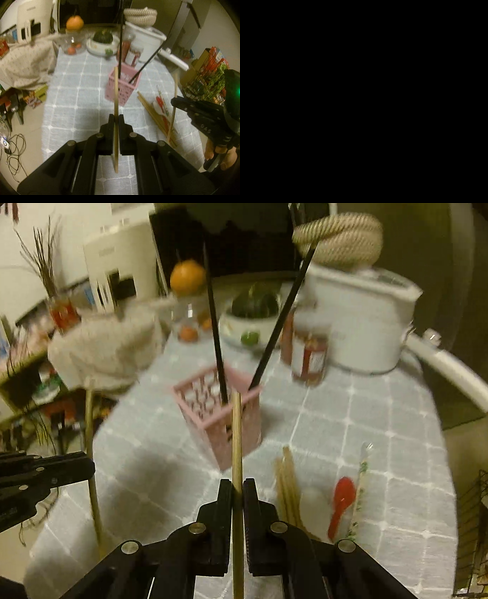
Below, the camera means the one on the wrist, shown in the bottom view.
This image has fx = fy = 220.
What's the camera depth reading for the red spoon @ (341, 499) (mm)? approximately 212 millimeters
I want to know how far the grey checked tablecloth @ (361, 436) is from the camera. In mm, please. approximately 274 millimeters
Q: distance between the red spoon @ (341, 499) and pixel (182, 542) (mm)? approximately 209 millimeters
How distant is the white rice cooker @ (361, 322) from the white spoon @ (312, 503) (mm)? approximately 273 millimeters
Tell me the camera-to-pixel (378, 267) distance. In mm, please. approximately 327 millimeters
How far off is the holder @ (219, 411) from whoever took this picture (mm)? approximately 198 millimeters
